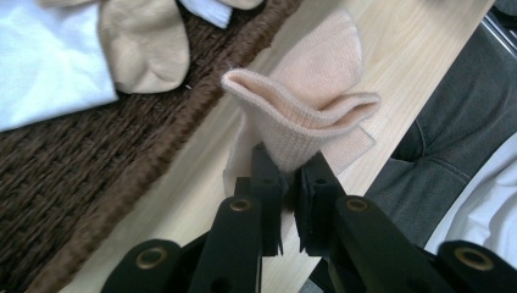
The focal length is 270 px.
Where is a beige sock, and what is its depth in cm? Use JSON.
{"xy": [143, 33], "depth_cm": 18.9}
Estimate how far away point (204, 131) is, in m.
0.216
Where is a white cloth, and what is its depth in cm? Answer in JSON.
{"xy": [56, 83], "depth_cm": 17.5}
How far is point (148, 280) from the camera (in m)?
0.050
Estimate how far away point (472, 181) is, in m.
0.360
